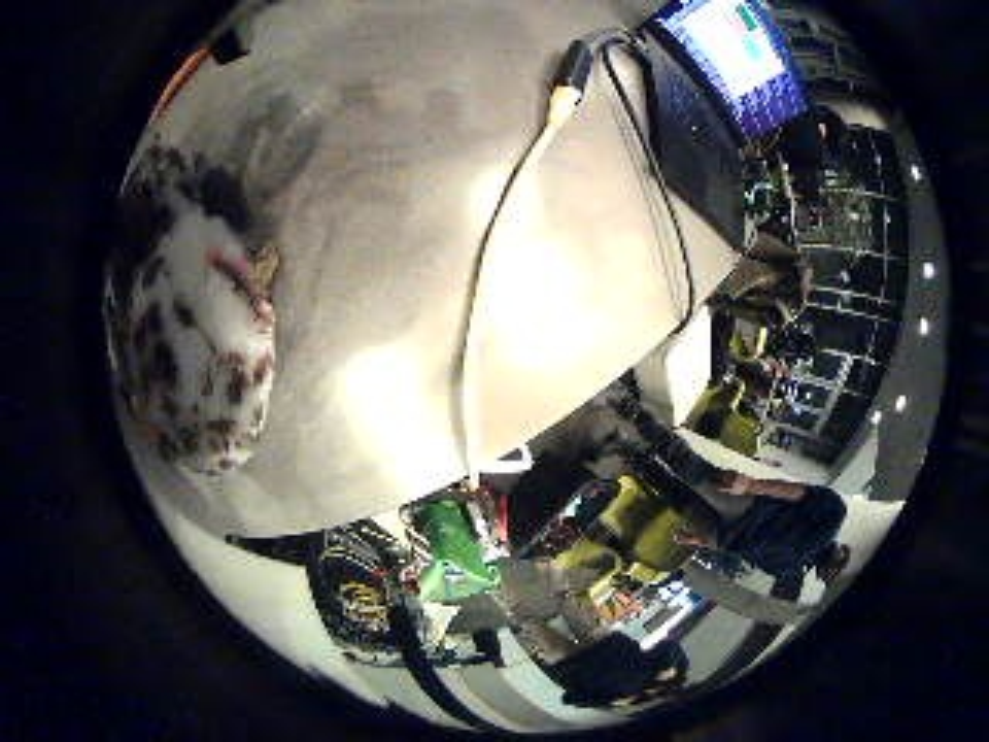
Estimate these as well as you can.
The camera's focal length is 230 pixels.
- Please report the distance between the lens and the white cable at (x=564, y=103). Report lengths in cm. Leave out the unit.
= 11.7
